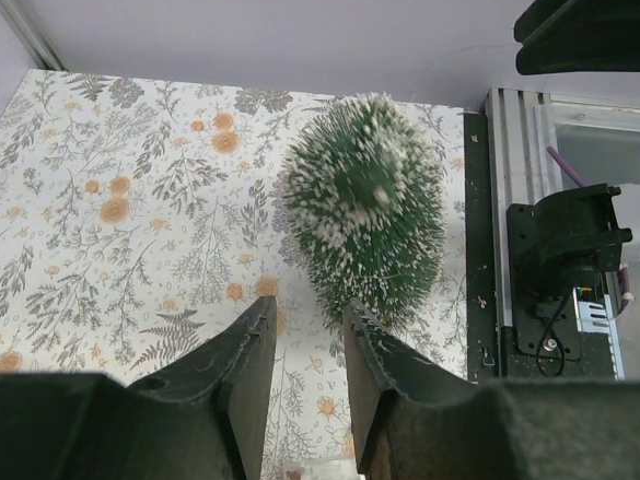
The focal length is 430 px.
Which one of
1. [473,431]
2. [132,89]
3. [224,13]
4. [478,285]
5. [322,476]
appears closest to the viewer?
[473,431]

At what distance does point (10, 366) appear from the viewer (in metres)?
0.477

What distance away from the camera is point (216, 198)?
22.91 inches

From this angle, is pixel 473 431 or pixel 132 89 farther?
pixel 132 89

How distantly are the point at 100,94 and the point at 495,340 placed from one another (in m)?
0.679

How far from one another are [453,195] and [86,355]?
50.2 cm

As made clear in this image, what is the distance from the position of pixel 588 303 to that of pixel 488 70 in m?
0.363

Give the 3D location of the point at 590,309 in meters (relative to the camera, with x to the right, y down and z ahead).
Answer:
(0.323, 0.084, 0.508)

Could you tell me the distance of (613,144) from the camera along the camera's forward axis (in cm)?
62.4

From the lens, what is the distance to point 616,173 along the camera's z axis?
1.968ft

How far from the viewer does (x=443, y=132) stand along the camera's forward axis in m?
0.633

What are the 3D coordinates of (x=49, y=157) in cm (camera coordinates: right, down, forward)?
(-39.5, -12.0, 61.5)

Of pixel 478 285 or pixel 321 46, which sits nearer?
pixel 478 285

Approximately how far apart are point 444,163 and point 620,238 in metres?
0.267

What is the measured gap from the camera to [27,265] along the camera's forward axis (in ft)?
1.759

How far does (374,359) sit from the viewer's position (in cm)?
8.9

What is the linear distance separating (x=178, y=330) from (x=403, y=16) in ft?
1.654

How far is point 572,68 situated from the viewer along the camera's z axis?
0.221 metres

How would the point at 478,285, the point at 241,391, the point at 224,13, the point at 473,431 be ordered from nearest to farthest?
the point at 473,431 < the point at 241,391 < the point at 478,285 < the point at 224,13

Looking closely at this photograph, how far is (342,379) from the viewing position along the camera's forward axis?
0.472 m

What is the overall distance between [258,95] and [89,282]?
368mm

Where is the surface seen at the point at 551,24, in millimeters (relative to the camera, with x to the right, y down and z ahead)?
(114, -106, 213)
